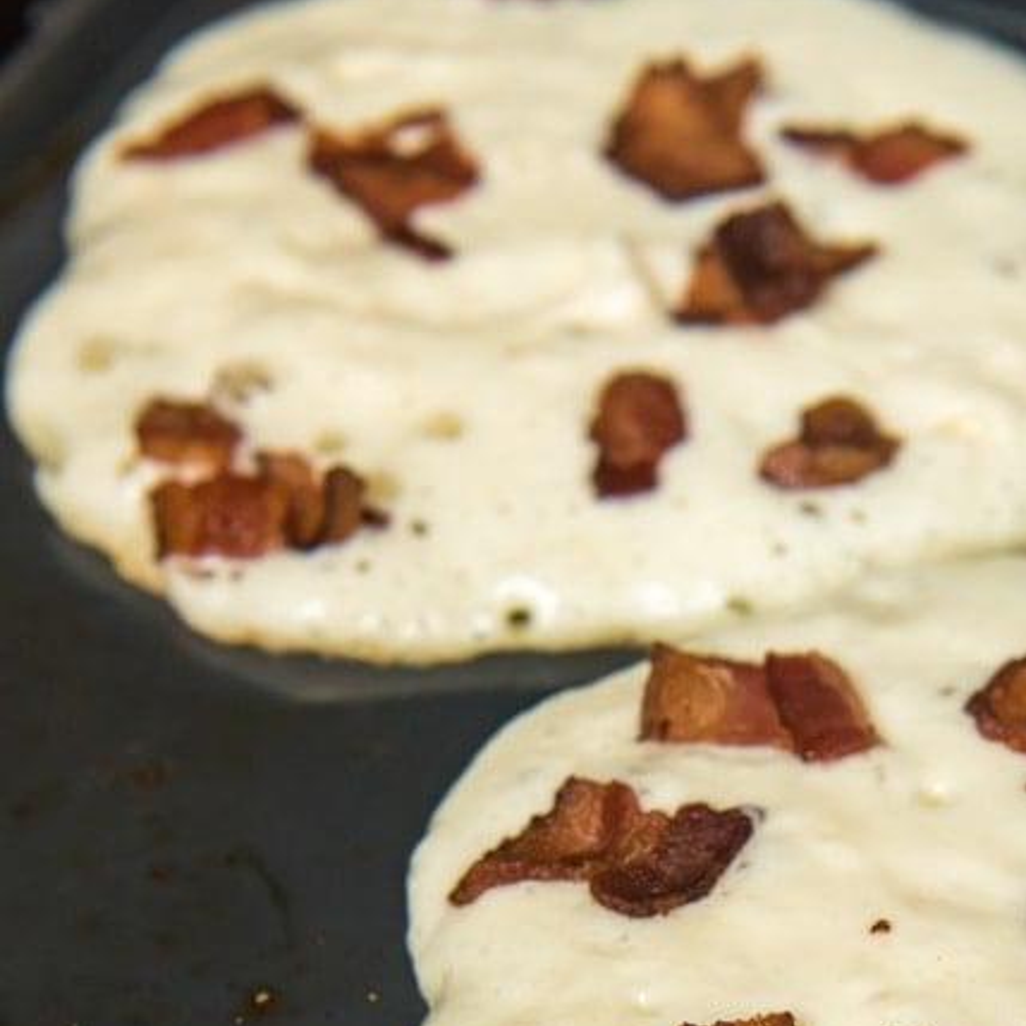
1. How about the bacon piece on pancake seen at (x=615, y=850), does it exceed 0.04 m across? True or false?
False
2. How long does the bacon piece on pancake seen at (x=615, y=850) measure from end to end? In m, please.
About 0.033 m
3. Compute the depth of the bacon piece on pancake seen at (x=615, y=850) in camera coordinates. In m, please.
About 0.496 m
